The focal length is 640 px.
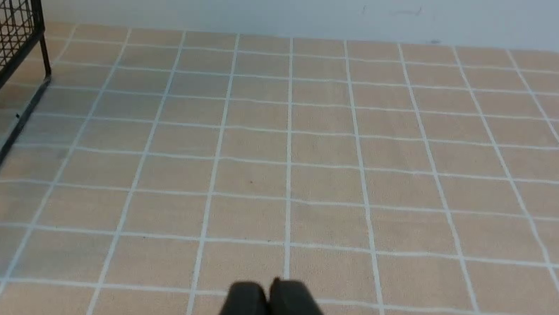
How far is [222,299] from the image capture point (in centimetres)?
33.1

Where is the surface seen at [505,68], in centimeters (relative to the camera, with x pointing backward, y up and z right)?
(-55.7, 7.5, 19.1)

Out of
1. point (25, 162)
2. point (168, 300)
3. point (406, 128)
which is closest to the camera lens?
point (168, 300)

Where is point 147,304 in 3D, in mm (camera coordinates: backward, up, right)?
(-326, -75, -68)

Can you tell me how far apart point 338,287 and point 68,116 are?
0.244 meters

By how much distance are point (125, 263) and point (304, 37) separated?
0.312 metres

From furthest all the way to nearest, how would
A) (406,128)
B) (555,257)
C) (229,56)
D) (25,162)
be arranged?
(229,56), (406,128), (25,162), (555,257)

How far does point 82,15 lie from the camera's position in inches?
22.88

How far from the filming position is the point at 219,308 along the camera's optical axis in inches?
12.85

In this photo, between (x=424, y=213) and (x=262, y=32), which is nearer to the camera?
(x=424, y=213)

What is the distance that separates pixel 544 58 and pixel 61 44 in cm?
42.4

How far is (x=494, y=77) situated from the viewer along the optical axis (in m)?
0.544

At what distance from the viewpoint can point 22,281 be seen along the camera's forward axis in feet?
1.096

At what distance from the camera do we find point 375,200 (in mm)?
403

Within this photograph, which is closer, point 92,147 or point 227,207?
point 227,207

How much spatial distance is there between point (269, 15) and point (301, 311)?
1.644 ft

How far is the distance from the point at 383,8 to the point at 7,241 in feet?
1.224

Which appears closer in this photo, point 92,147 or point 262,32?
point 92,147

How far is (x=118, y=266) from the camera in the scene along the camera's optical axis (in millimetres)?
346

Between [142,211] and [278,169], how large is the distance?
0.310 ft

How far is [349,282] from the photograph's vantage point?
0.345m

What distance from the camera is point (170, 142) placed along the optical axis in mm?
444

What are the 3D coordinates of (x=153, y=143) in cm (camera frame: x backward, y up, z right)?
(-44.1, 1.0, -8.8)
